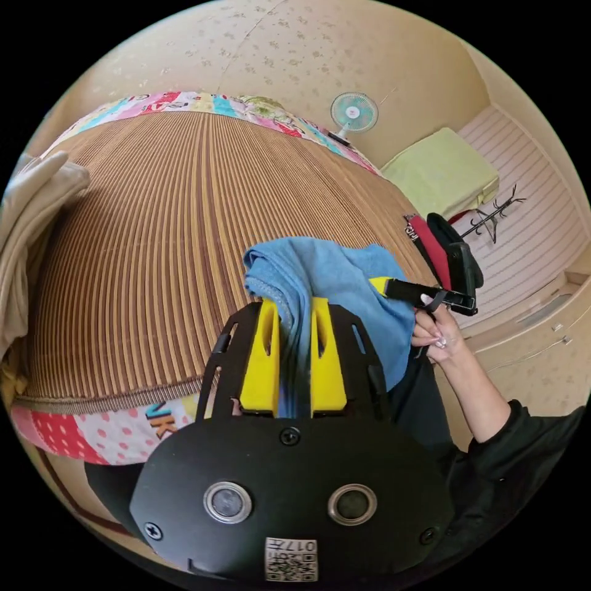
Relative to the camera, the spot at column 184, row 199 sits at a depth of 8 in.
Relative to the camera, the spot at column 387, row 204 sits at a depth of 30 in.
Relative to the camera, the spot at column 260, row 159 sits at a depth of 15 in.
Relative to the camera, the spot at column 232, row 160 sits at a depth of 12 in.
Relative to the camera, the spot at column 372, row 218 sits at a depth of 21 in.
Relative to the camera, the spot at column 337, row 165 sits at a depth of 26 in.
